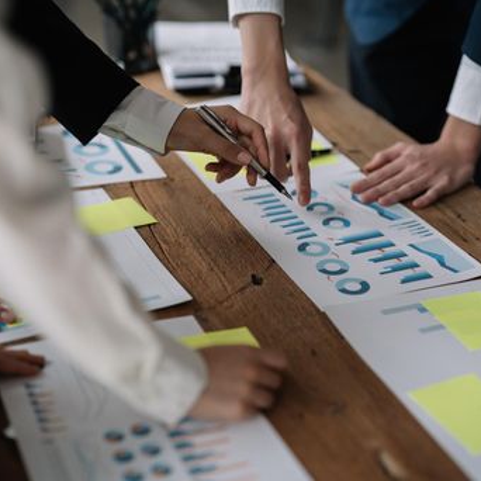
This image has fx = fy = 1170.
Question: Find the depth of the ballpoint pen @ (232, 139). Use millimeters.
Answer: 1159

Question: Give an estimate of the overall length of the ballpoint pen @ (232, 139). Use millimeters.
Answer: 130

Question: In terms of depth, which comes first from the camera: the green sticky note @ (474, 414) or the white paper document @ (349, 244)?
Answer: green sticky note

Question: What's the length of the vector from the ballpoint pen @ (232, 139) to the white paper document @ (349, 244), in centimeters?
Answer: 15.7

